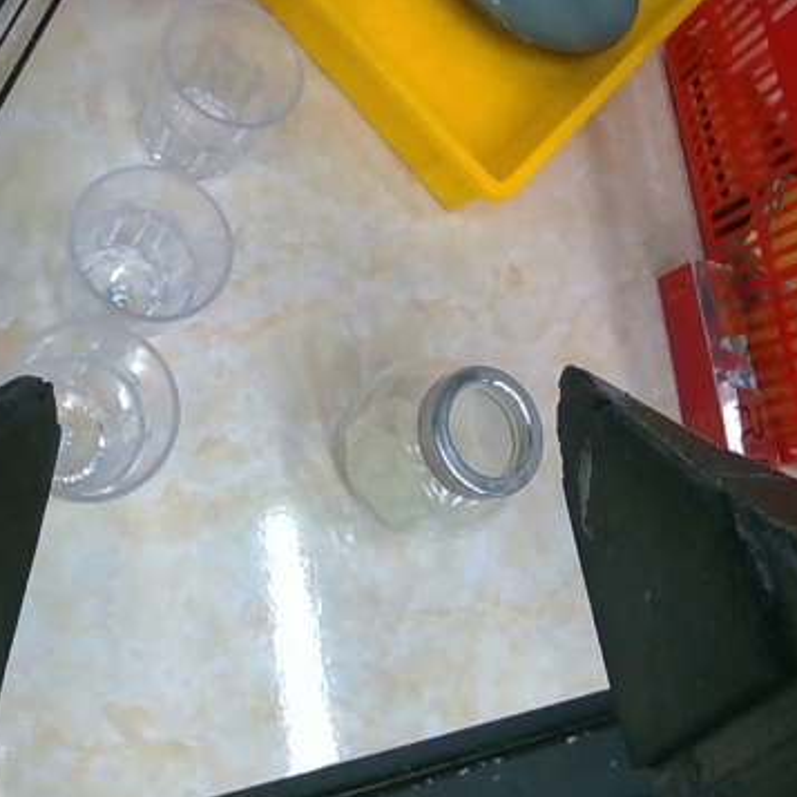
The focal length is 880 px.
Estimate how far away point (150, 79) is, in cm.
56.6
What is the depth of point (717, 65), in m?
0.709
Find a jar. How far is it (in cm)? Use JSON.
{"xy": [436, 443], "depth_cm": 44.0}
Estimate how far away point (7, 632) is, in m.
0.126
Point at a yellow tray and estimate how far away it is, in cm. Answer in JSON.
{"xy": [472, 103], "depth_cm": 66.7}
